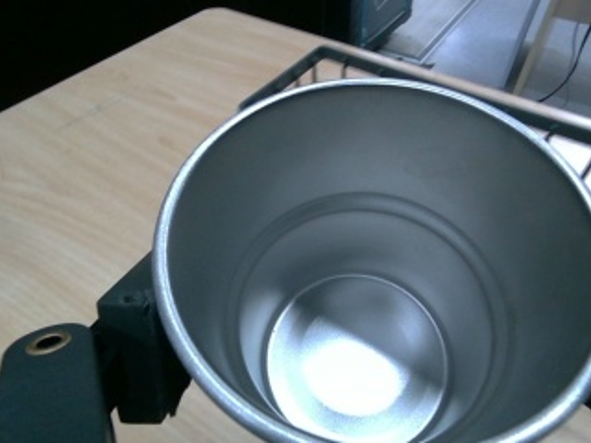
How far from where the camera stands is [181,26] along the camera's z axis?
53.1 cm

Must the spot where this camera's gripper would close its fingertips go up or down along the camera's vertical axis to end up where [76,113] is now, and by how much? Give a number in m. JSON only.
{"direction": "up", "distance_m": 0.112}

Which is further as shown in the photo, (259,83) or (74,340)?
(259,83)

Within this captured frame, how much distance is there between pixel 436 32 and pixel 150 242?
6.831ft

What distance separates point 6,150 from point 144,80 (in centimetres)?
14.6

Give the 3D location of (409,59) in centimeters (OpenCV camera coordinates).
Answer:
(51.9, -73.6, 177.9)

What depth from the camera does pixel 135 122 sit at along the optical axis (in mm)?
399

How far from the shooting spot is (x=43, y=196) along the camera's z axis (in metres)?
0.340

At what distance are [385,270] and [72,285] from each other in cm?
24.1

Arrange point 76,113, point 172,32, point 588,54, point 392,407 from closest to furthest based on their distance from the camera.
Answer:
point 392,407
point 76,113
point 172,32
point 588,54

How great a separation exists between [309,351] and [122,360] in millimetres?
56

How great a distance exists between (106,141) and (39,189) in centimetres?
7.0

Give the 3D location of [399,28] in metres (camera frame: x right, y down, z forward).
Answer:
(0.531, -0.979, 1.984)

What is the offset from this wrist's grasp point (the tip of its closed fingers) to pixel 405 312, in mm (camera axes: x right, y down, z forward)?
(13, 21, 6)

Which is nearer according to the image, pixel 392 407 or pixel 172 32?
pixel 392 407

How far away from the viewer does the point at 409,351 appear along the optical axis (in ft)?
0.365

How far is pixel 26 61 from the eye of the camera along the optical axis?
0.894m

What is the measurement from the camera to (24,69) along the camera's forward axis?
89.8 cm

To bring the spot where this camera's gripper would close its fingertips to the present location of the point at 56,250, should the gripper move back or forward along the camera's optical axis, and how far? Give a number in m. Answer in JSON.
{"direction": "forward", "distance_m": 0.193}

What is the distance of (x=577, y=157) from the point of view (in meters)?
0.336

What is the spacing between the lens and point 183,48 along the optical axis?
49.2 cm

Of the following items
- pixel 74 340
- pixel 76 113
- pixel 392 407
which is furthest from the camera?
pixel 76 113

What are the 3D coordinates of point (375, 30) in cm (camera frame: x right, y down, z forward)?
(35.4, -83.7, 172.4)

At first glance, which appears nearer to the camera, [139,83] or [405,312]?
[405,312]

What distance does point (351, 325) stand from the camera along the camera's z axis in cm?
11.9

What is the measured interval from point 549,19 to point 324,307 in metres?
1.619

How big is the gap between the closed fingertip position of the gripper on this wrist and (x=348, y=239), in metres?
0.005
